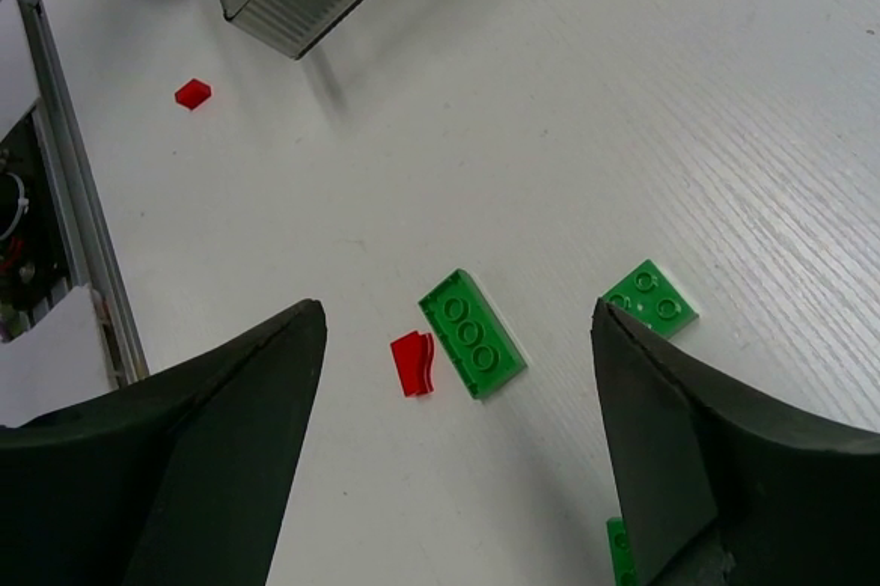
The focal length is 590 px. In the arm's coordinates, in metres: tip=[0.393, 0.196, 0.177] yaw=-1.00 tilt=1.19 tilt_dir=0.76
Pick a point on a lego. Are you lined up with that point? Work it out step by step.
Lego: at (487, 360)
Spot straight below the gripper: (612, 360)
Offset right in the image ≈ -0.065 m
Offset up in the image ≈ 0.001 m
Image right, in the arm's axes = (cos(yaw), sin(yaw)) = (cos(-1.00), sin(-1.00)) = (0.540, -0.841)
Image up, in the arm's axes = (-sin(yaw), cos(yaw)) = (0.841, 0.540)
Move = offset right × image right + offset up × image up = -0.065 × (0.540, -0.841) + 0.001 × (0.841, 0.540) = (-0.034, 0.055) m
Target = tip + move = (0.393, 0.196) + (-0.034, 0.055) = (0.359, 0.251) m
Distance to move = √((-0.034)² + 0.055²) = 0.065 m
Lined up (within 0.02 m)? 0.065 ≥ 0.02, so no
